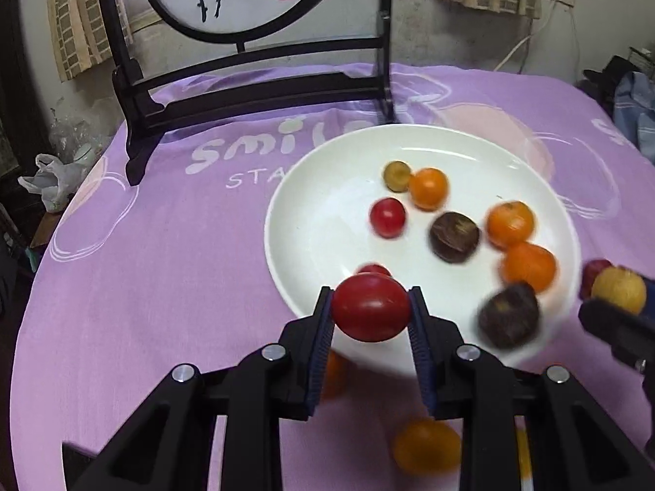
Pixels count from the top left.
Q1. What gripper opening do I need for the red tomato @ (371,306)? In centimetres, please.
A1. About 3 cm across.

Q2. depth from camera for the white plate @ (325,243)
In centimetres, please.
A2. I'd estimate 24 cm.

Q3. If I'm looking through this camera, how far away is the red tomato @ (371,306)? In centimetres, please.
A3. 10 cm or so.

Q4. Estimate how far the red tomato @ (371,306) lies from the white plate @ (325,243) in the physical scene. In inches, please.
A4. They're about 6 in apart.

